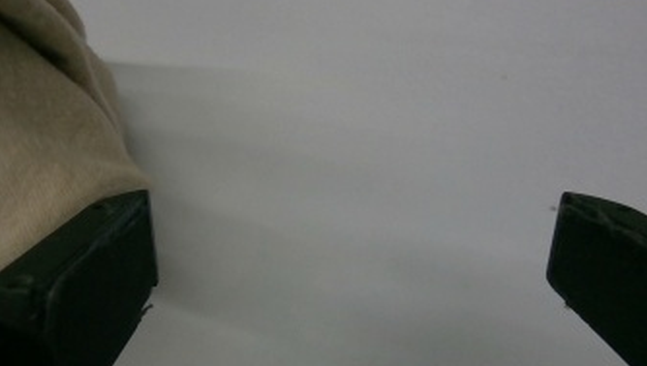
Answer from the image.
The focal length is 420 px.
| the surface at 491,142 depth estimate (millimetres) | 219 |
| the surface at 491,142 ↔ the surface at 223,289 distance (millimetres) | 151 |
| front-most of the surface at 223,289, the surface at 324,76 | surface at 223,289 |
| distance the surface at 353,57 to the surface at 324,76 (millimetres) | 26 |
